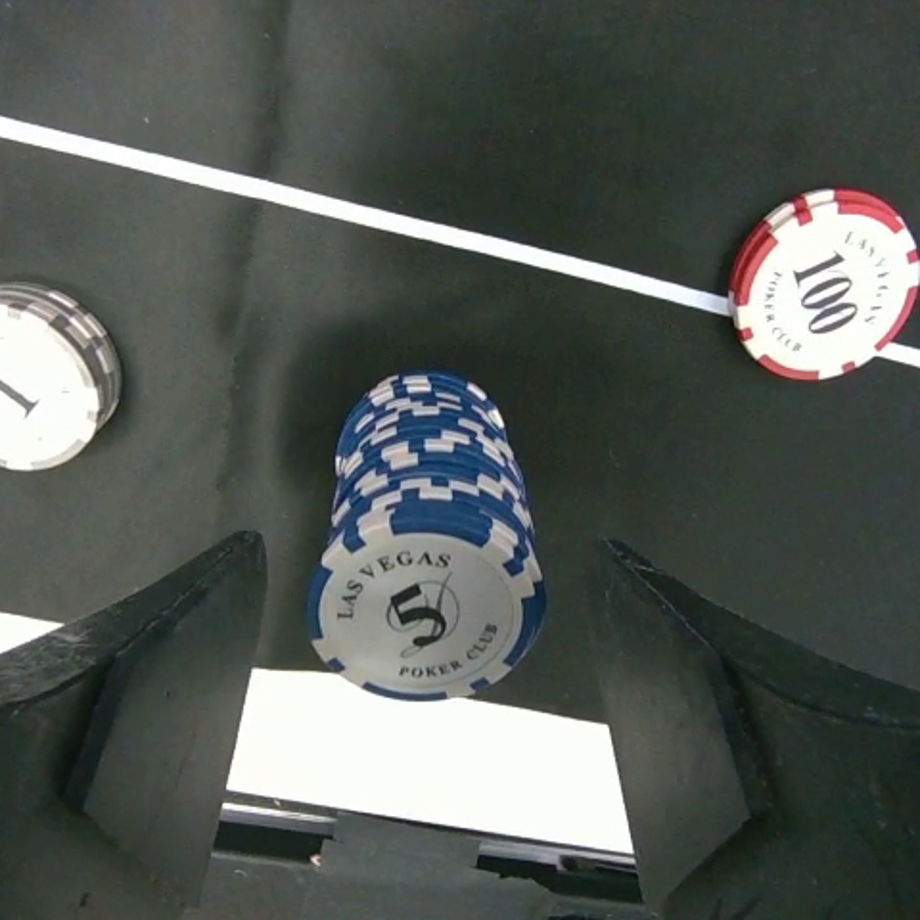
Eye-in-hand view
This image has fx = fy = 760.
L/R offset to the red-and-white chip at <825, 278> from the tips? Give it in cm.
8.7cm right
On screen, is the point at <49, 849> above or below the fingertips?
below
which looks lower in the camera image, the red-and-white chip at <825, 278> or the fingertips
the fingertips
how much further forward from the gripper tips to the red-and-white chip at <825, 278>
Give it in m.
0.053m
